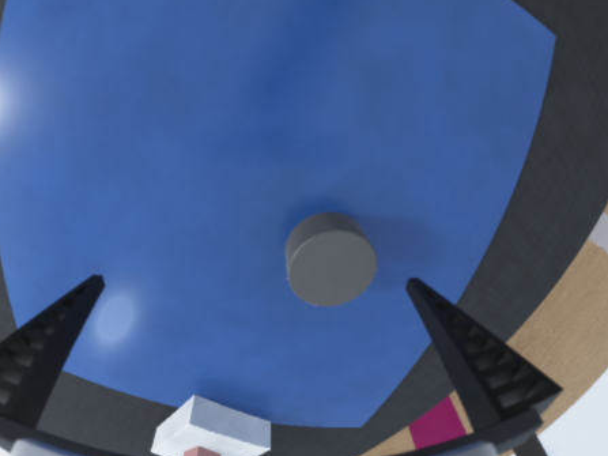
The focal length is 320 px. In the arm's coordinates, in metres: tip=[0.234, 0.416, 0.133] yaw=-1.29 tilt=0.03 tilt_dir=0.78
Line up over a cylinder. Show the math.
Cylinder: at (329, 259)
Where the gripper would land: (258, 192)
Offset right in the image ≈ 0.041 m
Offset up in the image ≈ -0.030 m
Image right, in the arm's axes = (cos(yaw), sin(yaw)) = (cos(-1.29), sin(-1.29)) = (0.277, -0.961)
Image up, in the arm's axes = (-sin(yaw), cos(yaw)) = (0.961, 0.277)
Move = offset right × image right + offset up × image up = 0.041 × (0.277, -0.961) + (-0.030) × (0.961, 0.277) = (-0.017, -0.048) m
New position = tip + move = (0.234, 0.416) + (-0.017, -0.048) = (0.217, 0.368) m
Distance to move = √((-0.017)² + (-0.048)²) = 0.051 m
Lined up already (within 0.02 m)? 0.051 ≥ 0.02, so no
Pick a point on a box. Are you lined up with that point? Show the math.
Box: at (212, 433)
Where the gripper would land: (258, 192)
Offset right in the image ≈ -0.041 m
Offset up in the image ≈ -0.224 m
Image right, in the arm's axes = (cos(yaw), sin(yaw)) = (cos(-1.29), sin(-1.29)) = (0.277, -0.961)
Image up, in the arm's axes = (-sin(yaw), cos(yaw)) = (0.961, 0.277)
Move = offset right × image right + offset up × image up = -0.041 × (0.277, -0.961) + (-0.224) × (0.961, 0.277) = (-0.227, -0.023) m
New position = tip + move = (0.234, 0.416) + (-0.227, -0.023) = (0.007, 0.393) m
Distance to move = √((-0.227)² + (-0.023)²) = 0.228 m
Lined up (within 0.02 m)? 0.228 ≥ 0.02, so no
